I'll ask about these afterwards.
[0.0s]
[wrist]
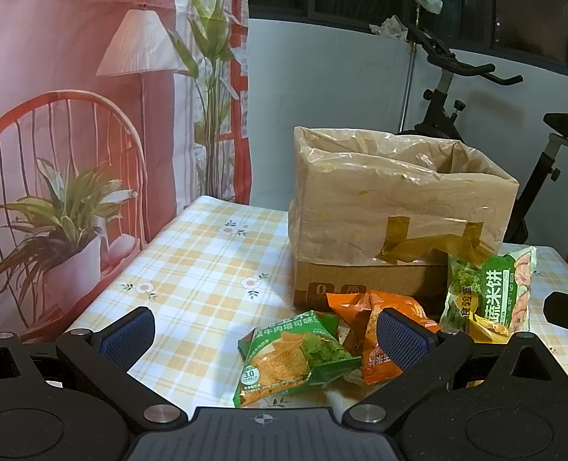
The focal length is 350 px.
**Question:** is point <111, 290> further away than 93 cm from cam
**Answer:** no

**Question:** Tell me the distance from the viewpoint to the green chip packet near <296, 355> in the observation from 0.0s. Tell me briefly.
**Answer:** Somewhere near 32.6 cm.

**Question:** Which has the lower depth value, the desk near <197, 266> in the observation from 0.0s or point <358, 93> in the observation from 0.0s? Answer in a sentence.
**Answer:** The desk near <197, 266> in the observation from 0.0s is the nearer one.

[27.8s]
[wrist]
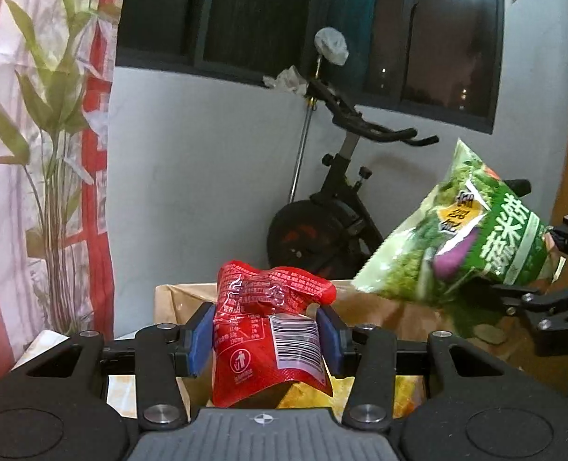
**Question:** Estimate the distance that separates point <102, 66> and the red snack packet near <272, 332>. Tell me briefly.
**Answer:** Around 68.1 cm, point to point.

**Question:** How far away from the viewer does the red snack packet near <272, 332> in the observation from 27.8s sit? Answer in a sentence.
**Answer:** That's 13.1 cm.

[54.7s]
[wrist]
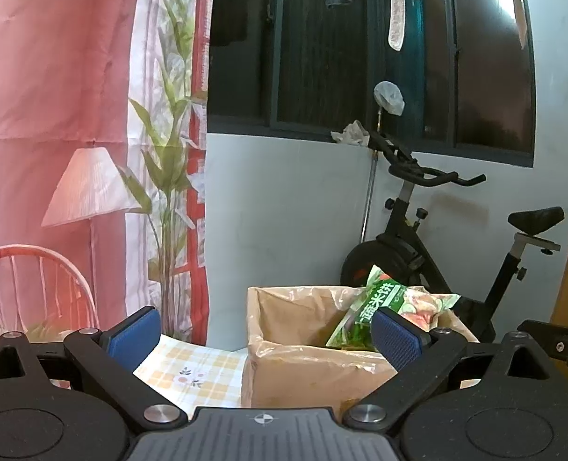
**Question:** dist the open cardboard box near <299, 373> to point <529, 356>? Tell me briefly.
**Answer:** Just about 30.8 cm.

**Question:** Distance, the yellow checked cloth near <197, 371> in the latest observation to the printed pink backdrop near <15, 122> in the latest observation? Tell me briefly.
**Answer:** 54.3 cm or so.

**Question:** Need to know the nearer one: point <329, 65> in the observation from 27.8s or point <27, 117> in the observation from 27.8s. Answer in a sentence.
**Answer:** Point <27, 117> in the observation from 27.8s is in front.

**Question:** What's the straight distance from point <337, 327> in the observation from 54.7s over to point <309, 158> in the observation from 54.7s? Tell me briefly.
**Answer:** About 120.1 cm apart.

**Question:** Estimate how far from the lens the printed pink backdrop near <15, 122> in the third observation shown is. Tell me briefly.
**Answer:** Roughly 33.5 cm.

